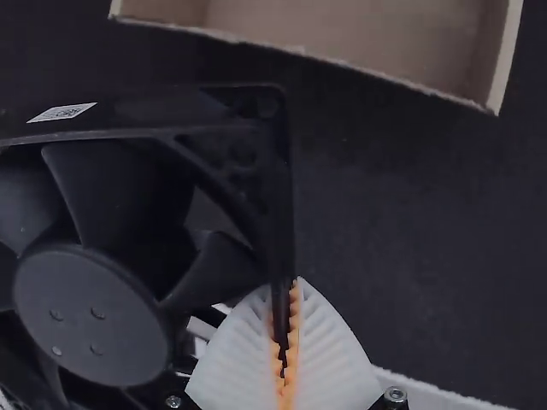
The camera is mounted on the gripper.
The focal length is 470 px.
Query: Point 401,86 and point 61,47: which of them is farther from the lens?
Result: I'd go with point 61,47.
Query: What distance separates point 61,47 from point 336,28?
Result: I get 21.6 centimetres.
Query: How far away does point 336,28 sit from the point where this was shot?
Result: About 25.2 centimetres.
Query: Distance of point 264,67 from the lens?
Result: I'd estimate 27.1 centimetres.
Query: what depth is point 415,55 at
Result: About 24.1 centimetres.
